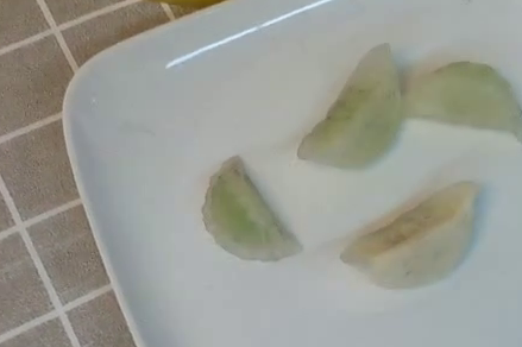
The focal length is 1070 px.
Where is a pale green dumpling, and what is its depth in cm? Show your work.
Pixel: (351, 138)
Edge pixels: (331, 165), (397, 72)
Size in pixels = sqrt((397 - 331)**2 + (165 - 72)**2) = 114 px
True size ~ 4.6 cm
Depth = focal length * true size / size in pixels = 1070 * 4.6 / 114 = 43.2 cm
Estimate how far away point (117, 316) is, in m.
0.413
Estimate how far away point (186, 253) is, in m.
0.418
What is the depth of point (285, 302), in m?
0.414
